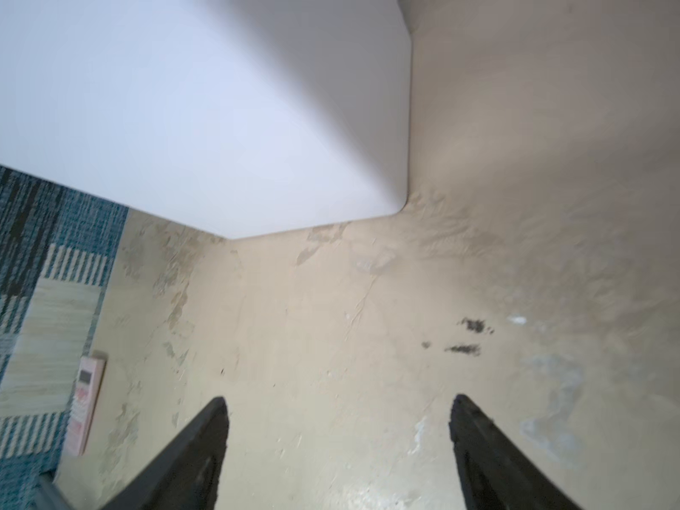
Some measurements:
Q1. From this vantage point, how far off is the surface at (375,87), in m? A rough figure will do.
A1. 0.22 m

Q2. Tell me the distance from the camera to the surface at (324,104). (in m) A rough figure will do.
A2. 0.15 m

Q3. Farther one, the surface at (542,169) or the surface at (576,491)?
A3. the surface at (542,169)

